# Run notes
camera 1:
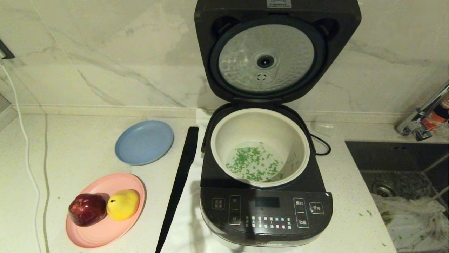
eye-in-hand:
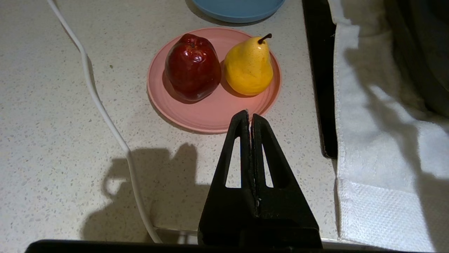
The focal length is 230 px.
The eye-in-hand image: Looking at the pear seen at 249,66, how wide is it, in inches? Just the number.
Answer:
2.6
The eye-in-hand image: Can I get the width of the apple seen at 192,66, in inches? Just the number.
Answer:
2.8
